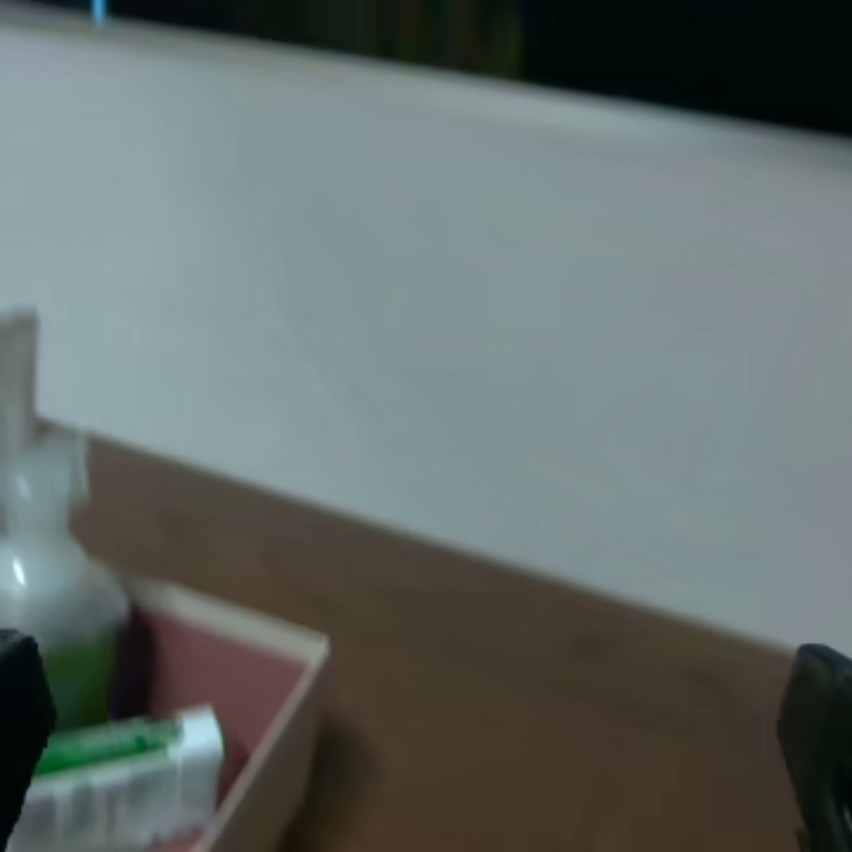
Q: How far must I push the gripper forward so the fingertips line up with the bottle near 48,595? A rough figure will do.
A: 7 inches
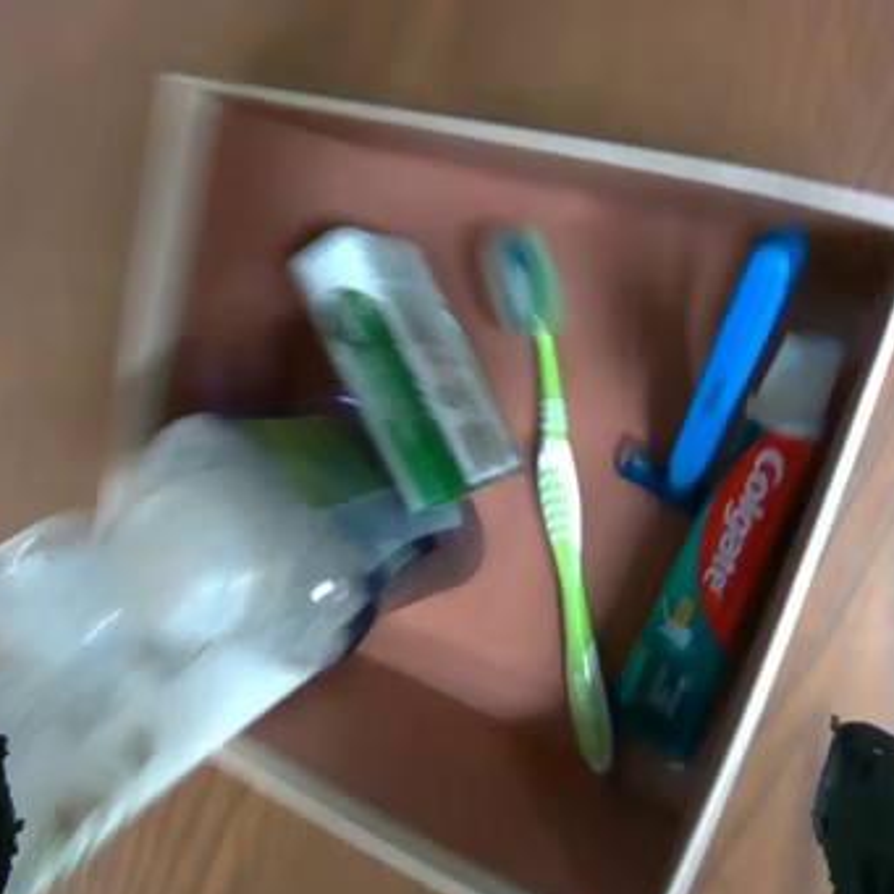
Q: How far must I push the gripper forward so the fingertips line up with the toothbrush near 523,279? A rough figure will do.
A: 8 inches
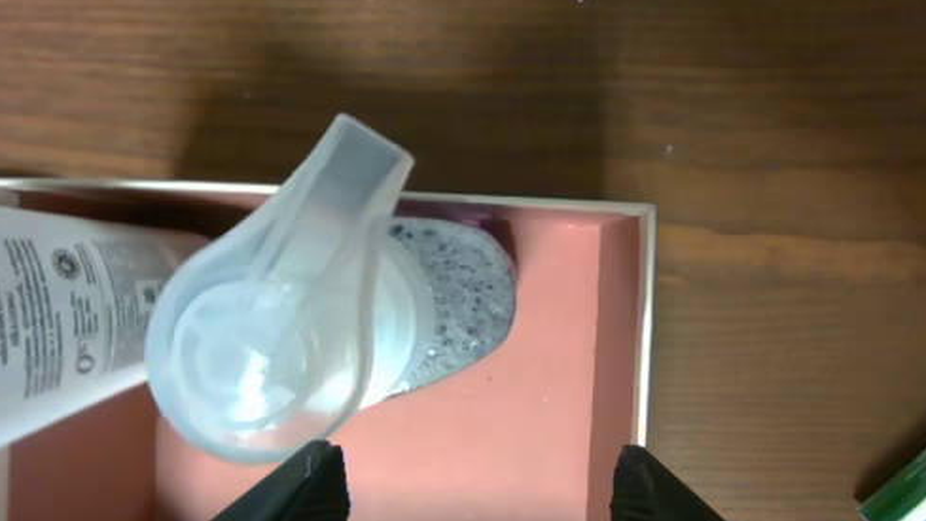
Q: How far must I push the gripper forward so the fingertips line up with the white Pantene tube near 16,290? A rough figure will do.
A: 2 inches
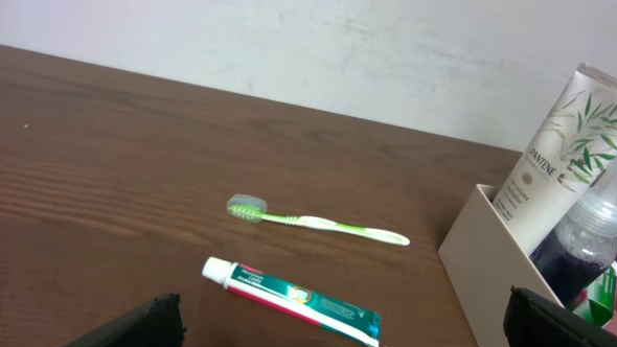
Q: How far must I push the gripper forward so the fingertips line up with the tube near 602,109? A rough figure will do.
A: 6 inches
